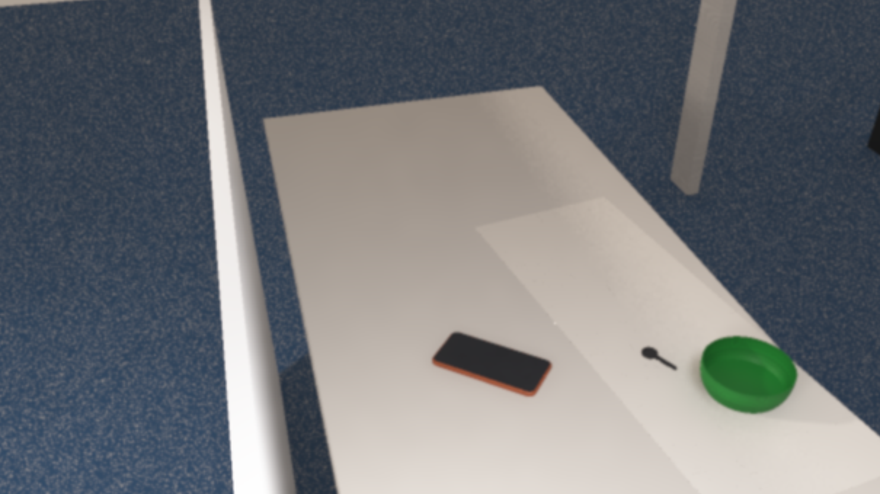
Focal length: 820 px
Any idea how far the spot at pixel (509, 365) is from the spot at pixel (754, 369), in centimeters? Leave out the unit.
31.9

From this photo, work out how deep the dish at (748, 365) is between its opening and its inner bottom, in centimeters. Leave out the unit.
3.3

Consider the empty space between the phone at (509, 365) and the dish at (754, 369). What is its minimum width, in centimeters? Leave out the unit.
18.8

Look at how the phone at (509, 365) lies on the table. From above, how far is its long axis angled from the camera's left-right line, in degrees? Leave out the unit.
27

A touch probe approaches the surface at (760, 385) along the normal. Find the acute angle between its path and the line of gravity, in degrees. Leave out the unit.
0

